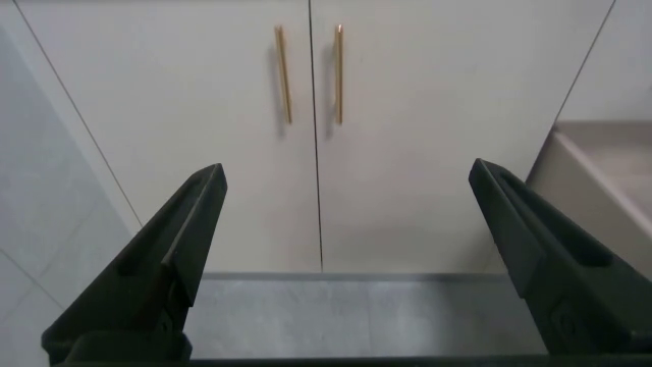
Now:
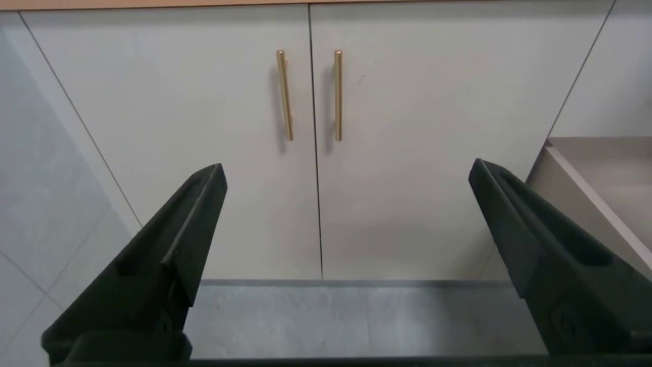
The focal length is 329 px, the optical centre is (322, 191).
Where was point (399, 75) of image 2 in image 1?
[402, 56]
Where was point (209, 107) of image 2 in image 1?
[205, 90]
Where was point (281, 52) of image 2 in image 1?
[279, 28]
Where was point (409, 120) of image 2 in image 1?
[411, 104]
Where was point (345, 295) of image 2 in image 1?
[345, 289]
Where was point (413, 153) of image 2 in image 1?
[415, 139]
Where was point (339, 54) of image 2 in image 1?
[340, 32]
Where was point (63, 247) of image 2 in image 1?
[54, 235]
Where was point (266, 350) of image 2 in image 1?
[264, 344]
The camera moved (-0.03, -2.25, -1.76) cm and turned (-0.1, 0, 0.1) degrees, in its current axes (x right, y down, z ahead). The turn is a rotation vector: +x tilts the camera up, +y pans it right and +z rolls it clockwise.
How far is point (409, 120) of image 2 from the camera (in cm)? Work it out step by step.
Match in image 1: (411, 104)
Lens distortion: small
Without the rotation = (411, 104) rotated by (0.1, 0, -0.1) degrees = (411, 103)
Disparity in y = 103 - 120 = -17 px
Pixels from centre = 103 - 191 = -88 px
Depth = (focal length * move down - pixels from centre * move ahead) / disparity = (329 * (-2.25) - (-88) * (-1.76)) / (-17) = (-740.25 - 154.88) / (-17) = -895.13 / (-17) = 52.7 cm
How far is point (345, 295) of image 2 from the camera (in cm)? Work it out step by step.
Match in image 1: (345, 289)
Lens distortion: small
Without the rotation = (345, 289) rotated by (0.1, 0, -0.1) degrees = (345, 288)
Disparity in y = 288 - 295 = -7 px, too small to triangulate
Estimated depth ≈ 91.3 cm
